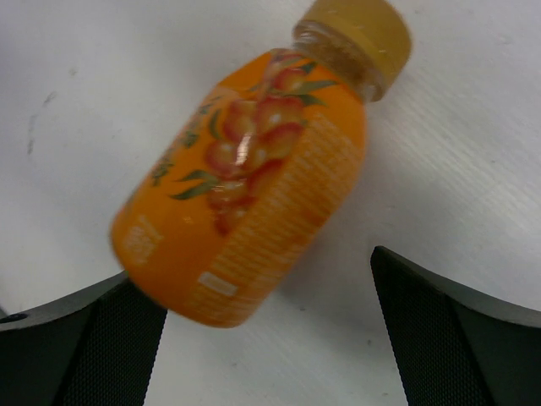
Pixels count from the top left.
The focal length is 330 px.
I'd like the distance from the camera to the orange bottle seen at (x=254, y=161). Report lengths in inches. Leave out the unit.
3.6
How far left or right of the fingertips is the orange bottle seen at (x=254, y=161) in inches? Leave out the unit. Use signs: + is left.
+0.2
